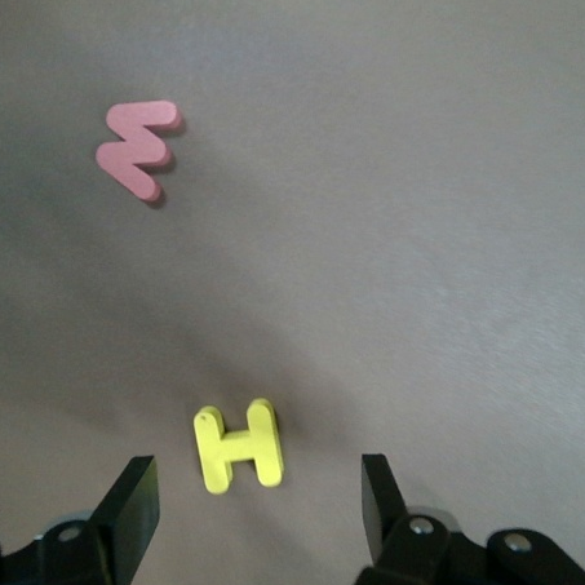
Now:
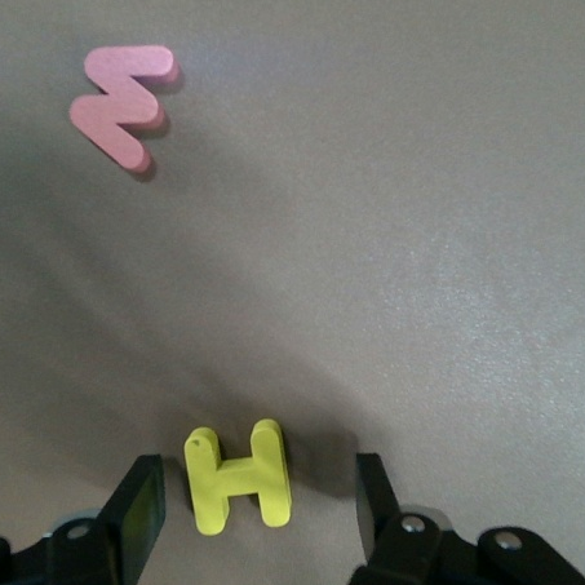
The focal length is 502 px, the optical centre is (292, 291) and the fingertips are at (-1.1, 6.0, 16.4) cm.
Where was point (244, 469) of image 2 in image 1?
[242, 440]
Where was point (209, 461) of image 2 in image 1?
[214, 433]
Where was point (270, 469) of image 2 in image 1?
[264, 440]
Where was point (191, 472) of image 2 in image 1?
[200, 441]
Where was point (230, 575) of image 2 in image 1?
[233, 527]
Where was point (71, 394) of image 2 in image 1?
[101, 380]
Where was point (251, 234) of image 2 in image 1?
[243, 247]
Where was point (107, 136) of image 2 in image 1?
[126, 174]
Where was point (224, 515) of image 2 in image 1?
[227, 477]
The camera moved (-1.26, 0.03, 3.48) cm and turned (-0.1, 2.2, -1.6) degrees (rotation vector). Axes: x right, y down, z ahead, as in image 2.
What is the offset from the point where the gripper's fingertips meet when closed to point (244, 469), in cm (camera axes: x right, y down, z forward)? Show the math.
In image 1: (242, 440)
Lens distortion: small
Without the rotation = (242, 440) rotated by (0.1, -2.2, 1.6) degrees = (218, 438)
Parallax in y = 438 − 469 = -31 px
Pixels from centre = 438 − 291 = 147 px
Depth = (focal length × move down − pixels from centre × move ahead) ÷ parallax = (502 × 0.03 − 147 × 3.48) ÷ (-31) = (15.06 − 511.56) ÷ (-31) = -496.5 ÷ (-31) = 16.0 cm
Right of the camera = (x − centre x) × depth ÷ focal length = (244 − 292) × 16.0 ÷ 502 = -1.5 cm
Down from the camera = (y − centre y) × depth ÷ focal length = (469 − 291) × 16.0 ÷ 502 = 5.7 cm
From the fingertips = (right, down, depth) − fingertips = (-1.5, 5.7, 16.0) − (-1.1, 6.0, 16.4) = (-0.4, -0.3, -0.4) cm
Would closing now pinch that exact spot? yes
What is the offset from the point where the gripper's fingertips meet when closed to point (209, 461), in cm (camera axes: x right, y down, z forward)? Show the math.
In image 1: (214, 433)
Lens distortion: small
Without the rotation = (214, 433) rotated by (0.1, -2.2, 1.6) degrees = (190, 431)
Parallax in y = 431 − 461 = -30 px
Pixels from centre = 431 − 291 = 140 px
Depth = (focal length × move down − pixels from centre × move ahead) ÷ parallax = (502 × 0.03 − 140 × 3.48) ÷ (-30) = (15.06 − 487.2) ÷ (-30) = -472.14 ÷ (-30) = 15.7 cm
Right of the camera = (x − centre x) × depth ÷ focal length = (209 − 292) × 15.7 ÷ 502 = -2.6 cm
Down from the camera = (y − centre y) × depth ÷ focal length = (461 − 291) × 15.7 ÷ 502 = 5.3 cm
From the fingertips = (right, down, depth) − fingertips = (-2.6, 5.3, 15.7) − (-1.1, 6.0, 16.4) = (-1.5, -0.7, -0.7) cm
Would closing now pinch that exact spot? yes
